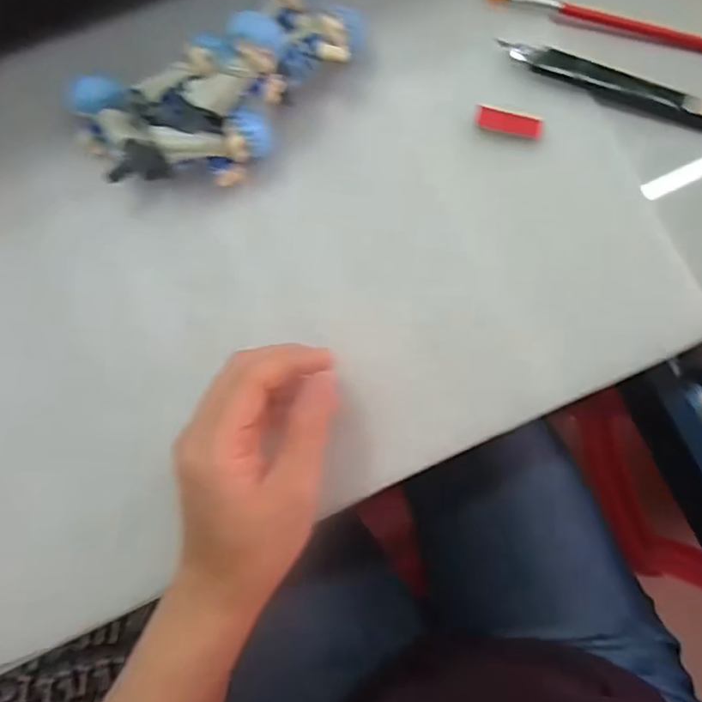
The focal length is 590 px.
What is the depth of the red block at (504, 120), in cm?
33.5
